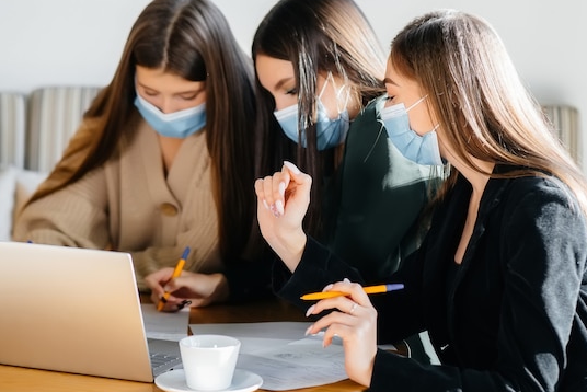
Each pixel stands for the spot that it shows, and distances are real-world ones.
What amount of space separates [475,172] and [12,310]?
642 mm

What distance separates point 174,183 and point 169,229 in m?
0.09

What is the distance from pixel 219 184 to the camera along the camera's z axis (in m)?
1.90

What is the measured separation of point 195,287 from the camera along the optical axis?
1.70 m

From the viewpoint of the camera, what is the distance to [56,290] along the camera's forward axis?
121cm

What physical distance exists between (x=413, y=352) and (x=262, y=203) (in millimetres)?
397

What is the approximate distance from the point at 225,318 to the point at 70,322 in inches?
16.5

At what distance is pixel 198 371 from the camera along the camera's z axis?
1161mm

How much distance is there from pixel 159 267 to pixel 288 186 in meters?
0.48

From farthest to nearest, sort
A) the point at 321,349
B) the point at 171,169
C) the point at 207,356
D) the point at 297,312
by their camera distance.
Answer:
the point at 171,169 → the point at 297,312 → the point at 321,349 → the point at 207,356

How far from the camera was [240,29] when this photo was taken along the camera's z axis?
3088mm

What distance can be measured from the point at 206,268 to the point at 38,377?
2.16 feet

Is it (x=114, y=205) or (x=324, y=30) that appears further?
(x=114, y=205)

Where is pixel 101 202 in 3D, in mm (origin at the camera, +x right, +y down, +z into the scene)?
(-397, 12, 2057)

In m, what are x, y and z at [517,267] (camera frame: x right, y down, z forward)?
(0.27, 0.09, 1.22)

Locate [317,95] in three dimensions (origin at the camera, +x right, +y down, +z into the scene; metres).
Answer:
(0.04, -0.17, 1.71)

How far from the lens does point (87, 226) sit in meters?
2.01

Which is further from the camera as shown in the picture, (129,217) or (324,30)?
(129,217)

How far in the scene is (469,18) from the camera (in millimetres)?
1372

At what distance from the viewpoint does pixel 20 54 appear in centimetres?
312

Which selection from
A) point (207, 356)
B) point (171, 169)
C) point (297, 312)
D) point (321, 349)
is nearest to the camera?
point (207, 356)

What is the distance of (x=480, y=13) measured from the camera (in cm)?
292
